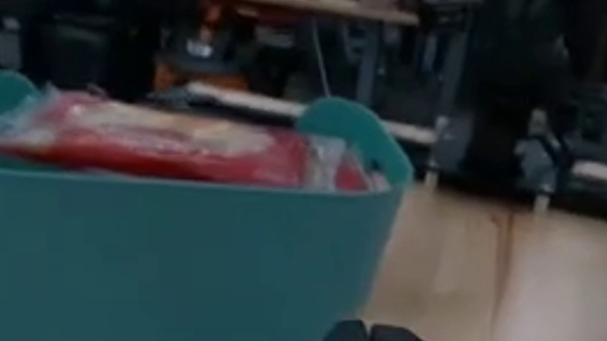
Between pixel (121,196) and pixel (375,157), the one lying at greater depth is pixel (375,157).
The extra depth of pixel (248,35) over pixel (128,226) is 2.595 meters.
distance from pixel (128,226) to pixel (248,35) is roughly 2.655 meters
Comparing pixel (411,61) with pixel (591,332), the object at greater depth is pixel (411,61).
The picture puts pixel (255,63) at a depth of 2.830 meters.
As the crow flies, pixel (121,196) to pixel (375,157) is 0.168 meters.
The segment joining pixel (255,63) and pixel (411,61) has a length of 0.624 meters.
